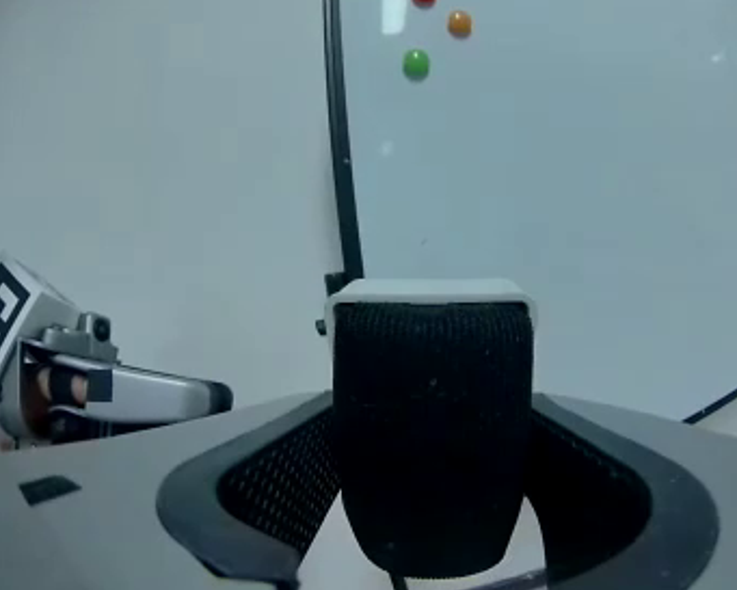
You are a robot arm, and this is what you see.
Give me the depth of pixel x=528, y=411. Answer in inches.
about 3.4 in

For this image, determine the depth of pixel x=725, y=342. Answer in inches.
about 13.4 in

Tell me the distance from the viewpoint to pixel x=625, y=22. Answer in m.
about 0.271 m

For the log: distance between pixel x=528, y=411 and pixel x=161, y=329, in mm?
about 413 mm

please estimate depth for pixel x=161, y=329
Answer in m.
about 0.380 m

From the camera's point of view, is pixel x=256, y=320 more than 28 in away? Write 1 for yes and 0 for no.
0

